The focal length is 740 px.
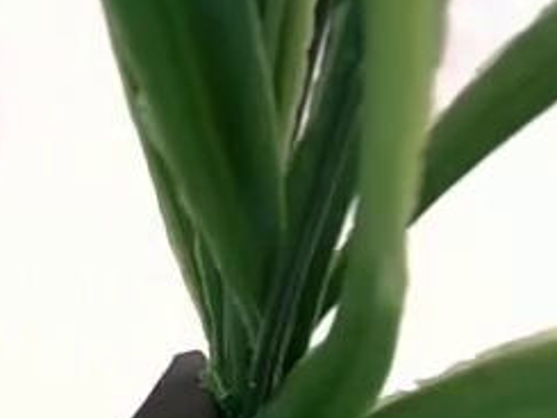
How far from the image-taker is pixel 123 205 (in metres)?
0.419

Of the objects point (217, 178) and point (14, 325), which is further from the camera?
point (14, 325)

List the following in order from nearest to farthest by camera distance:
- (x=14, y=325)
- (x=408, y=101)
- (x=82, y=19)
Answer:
(x=408, y=101) < (x=14, y=325) < (x=82, y=19)

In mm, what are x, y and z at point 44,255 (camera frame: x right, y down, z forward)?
(-135, 27, 408)

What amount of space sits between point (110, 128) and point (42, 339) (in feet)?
0.463

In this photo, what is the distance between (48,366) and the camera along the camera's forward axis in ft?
1.220

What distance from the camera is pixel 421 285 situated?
14.79 inches

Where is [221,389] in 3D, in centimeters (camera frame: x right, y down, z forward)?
(-0.7, 2.2, 8.9)

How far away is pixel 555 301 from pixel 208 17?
0.317 meters

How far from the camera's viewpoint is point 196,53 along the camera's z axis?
0.281ft

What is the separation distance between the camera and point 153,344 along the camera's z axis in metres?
0.373

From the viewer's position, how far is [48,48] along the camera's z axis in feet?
1.598

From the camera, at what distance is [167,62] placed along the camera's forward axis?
3.37 inches

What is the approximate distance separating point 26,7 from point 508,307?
37.1 cm

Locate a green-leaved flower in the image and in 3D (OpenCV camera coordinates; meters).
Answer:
[317,191], at (0.004, -0.002, 0.090)

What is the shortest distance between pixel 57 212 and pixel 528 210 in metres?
0.254

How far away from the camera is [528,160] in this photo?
0.405 meters

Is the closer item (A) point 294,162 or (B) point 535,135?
(A) point 294,162
